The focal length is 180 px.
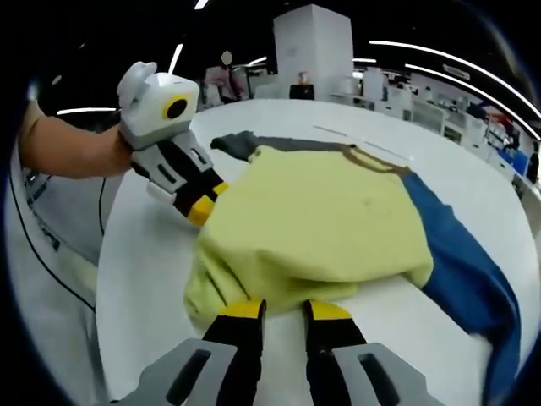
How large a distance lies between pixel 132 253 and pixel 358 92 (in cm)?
278.1

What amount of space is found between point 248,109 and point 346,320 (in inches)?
42.30

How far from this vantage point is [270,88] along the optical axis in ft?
5.524

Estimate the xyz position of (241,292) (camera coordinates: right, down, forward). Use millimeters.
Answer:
(-25, 50, 109)

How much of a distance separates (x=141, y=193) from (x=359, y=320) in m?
0.378

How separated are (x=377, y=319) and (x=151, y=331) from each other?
174 millimetres

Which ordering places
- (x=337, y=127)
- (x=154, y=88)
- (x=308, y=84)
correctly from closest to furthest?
(x=154, y=88)
(x=337, y=127)
(x=308, y=84)

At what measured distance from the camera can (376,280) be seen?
0.121 metres

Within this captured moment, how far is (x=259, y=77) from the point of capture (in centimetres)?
413.4

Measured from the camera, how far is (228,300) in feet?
0.337

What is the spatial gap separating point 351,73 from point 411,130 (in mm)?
2870

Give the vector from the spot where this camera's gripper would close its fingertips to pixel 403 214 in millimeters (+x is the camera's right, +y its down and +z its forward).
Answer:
(128, -58, 39)

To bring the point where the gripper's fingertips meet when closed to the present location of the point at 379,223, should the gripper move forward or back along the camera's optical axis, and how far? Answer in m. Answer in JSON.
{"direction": "forward", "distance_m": 0.030}

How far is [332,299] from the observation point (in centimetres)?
11.4

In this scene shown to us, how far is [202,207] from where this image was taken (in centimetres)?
15.2

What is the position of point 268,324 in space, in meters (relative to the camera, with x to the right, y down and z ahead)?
(-0.007, 0.073, 0.105)

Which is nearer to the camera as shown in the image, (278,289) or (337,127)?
(278,289)

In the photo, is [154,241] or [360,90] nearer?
[154,241]

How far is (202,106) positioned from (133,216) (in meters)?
5.979

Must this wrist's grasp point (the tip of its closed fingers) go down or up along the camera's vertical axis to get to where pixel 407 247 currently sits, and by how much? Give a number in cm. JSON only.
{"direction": "up", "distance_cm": 2.8}

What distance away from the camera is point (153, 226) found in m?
0.192

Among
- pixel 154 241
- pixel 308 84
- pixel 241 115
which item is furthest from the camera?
pixel 308 84

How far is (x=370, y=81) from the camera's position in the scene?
1.572m

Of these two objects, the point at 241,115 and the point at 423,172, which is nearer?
the point at 423,172

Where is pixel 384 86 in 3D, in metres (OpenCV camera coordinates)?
(1.315, -1.630, 1.518)

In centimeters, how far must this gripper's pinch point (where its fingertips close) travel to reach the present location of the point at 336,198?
10.9

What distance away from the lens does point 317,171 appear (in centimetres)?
24.6
